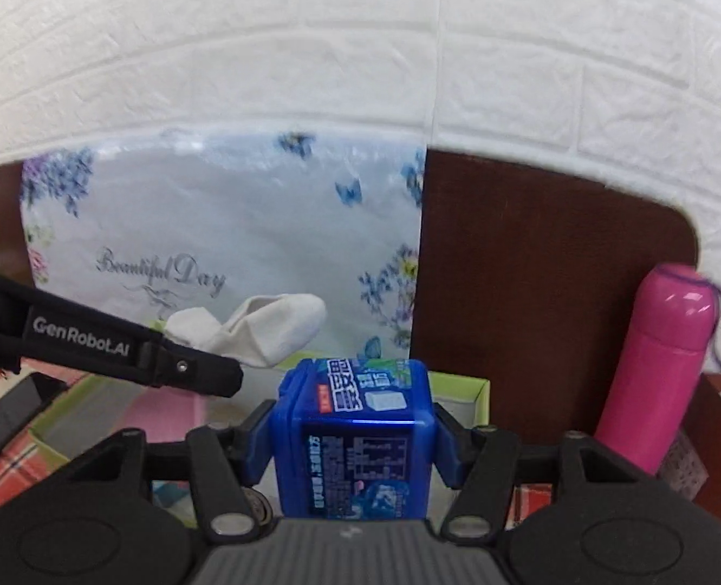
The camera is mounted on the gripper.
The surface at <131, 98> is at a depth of 308 millimeters.
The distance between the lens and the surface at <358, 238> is 278 millimeters.
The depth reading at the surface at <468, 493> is 65 millimeters.
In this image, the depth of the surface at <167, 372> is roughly 119 millimeters.
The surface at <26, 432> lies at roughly 274 millimeters from the camera.
